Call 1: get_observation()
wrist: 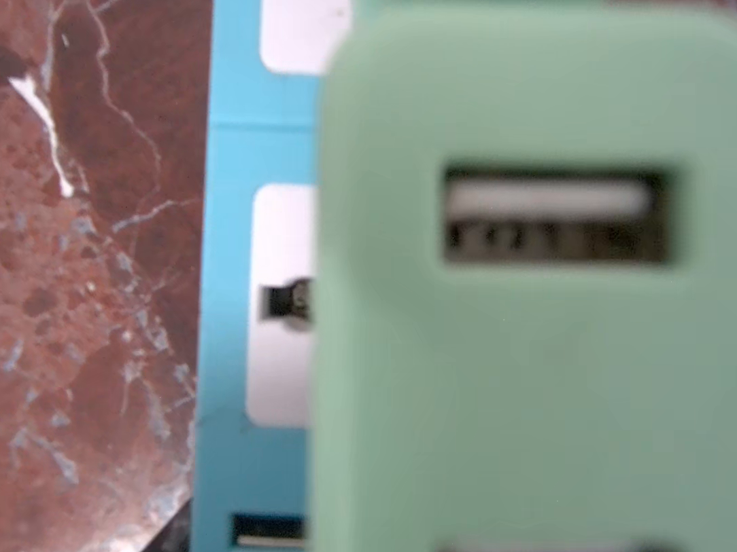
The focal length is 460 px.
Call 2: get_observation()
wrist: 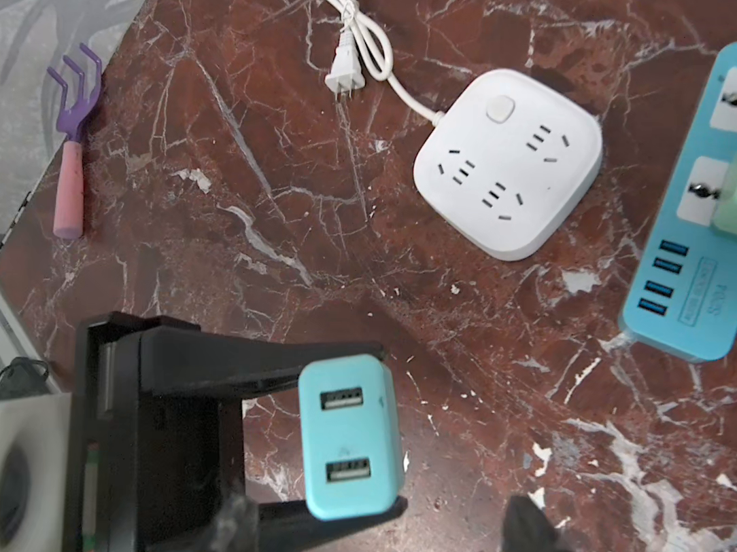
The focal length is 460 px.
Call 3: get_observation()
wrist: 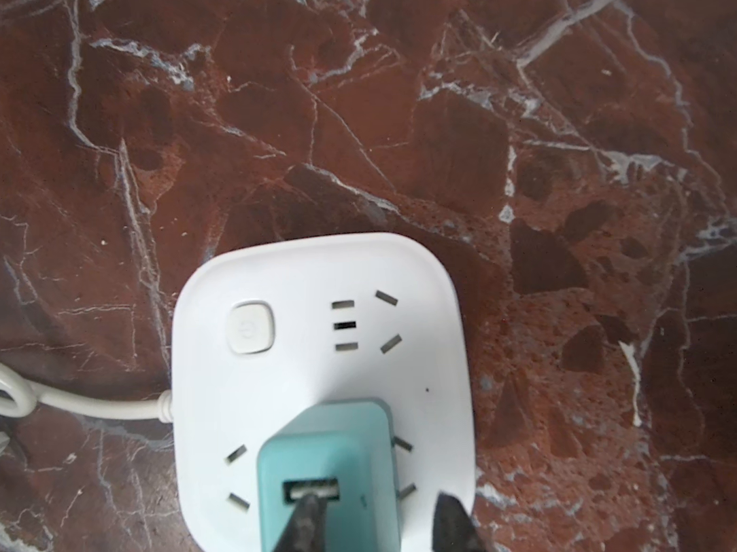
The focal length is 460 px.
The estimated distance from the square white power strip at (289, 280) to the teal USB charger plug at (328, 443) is 2.5 inches.
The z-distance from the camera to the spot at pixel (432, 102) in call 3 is 7.1 inches.
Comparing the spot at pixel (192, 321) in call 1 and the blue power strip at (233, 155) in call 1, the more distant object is the spot at pixel (192, 321) in call 1.
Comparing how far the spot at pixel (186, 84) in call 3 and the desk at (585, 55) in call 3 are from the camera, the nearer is the desk at (585, 55) in call 3.
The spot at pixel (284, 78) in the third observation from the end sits 2.7 inches from the camera.
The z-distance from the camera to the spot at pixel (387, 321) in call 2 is 13.1 inches.
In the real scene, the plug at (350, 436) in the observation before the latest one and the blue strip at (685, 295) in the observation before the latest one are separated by 7.9 inches, point to point.
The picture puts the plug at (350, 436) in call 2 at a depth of 5.2 inches.
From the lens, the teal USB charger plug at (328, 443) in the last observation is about 4.1 inches away.
